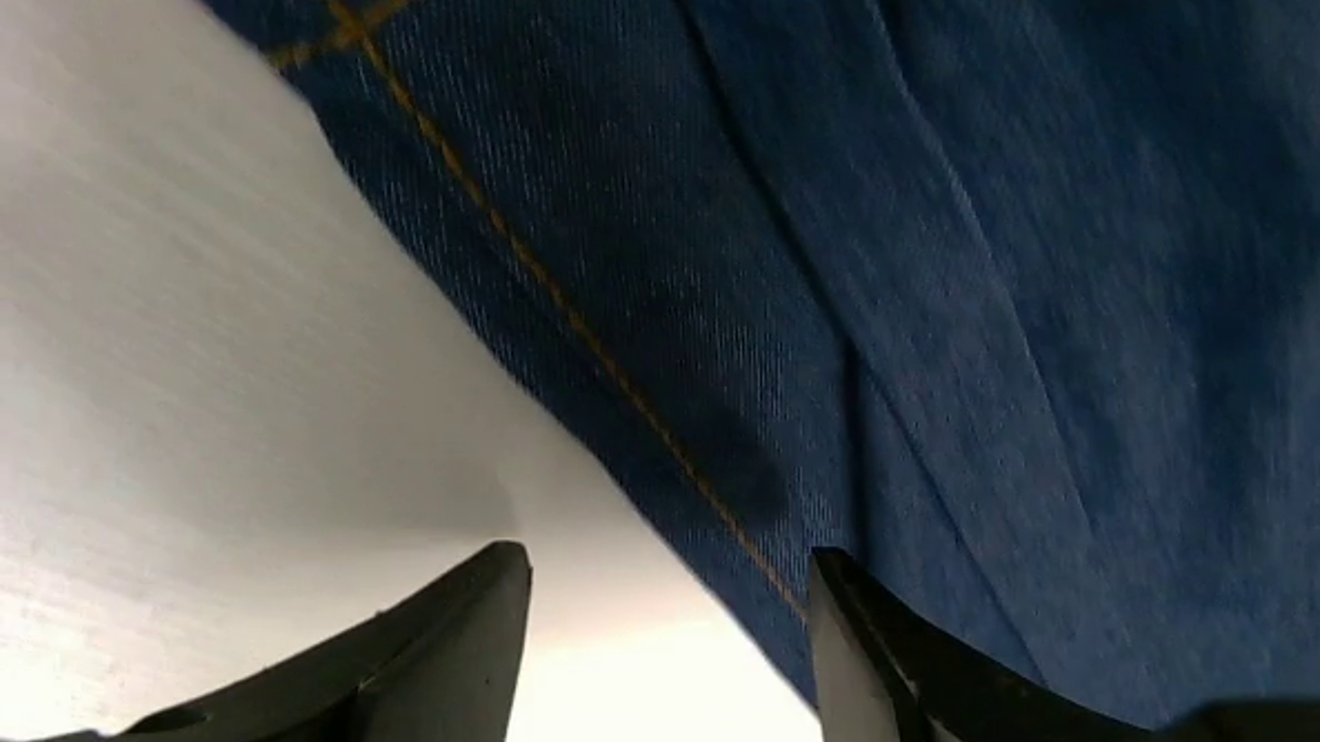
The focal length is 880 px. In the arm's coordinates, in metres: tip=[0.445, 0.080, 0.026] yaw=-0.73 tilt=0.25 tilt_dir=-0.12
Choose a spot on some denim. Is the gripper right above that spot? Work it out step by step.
Denim: at (970, 256)
Going straight down, the gripper lands at: (653, 523)
Offset right in the picture ≈ 0.050 m
Offset up in the picture ≈ 0.048 m
Picture right, in the arm's axes = (cos(yaw), sin(yaw)) = (cos(-0.73), sin(-0.73)) = (0.745, -0.667)
Picture up, in the arm's axes = (-sin(yaw), cos(yaw)) = (0.667, 0.745)
Move = offset right × picture right + offset up × picture up = 0.050 × (0.745, -0.667) + 0.048 × (0.667, 0.745) = (0.069, 0.002) m
Target = tip + move = (0.445, 0.080) + (0.069, 0.002) = (0.514, 0.082) m
Distance to move = √(0.069² + 0.002²) = 0.069 m
Lined up (within 0.02 m)? 0.069 ≥ 0.02, so no
